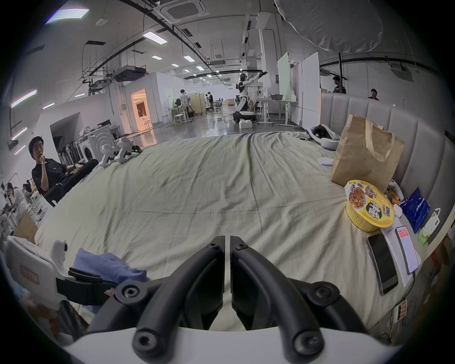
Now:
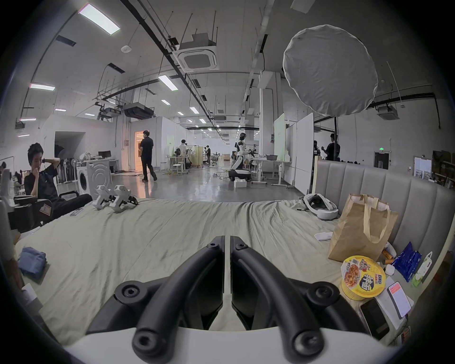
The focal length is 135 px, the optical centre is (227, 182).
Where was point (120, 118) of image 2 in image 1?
[112, 85]
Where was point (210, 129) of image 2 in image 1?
[209, 75]
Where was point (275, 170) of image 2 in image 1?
[282, 111]
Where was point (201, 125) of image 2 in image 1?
[199, 73]
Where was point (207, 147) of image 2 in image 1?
[209, 94]
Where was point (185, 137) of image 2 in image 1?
[184, 87]
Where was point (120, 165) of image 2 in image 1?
[122, 130]
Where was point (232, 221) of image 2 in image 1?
[233, 147]
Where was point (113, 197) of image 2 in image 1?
[117, 152]
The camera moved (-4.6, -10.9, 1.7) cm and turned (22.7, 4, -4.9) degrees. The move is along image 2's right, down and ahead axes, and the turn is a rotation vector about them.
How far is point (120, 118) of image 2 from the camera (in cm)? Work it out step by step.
In image 1: (112, 85)
Lens distortion: too large to triangulate
Depth by eye ≈ 519.2 cm
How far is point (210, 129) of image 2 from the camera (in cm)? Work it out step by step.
In image 1: (209, 75)
Lens distortion: too large to triangulate
Depth by eye ≈ 684.0 cm
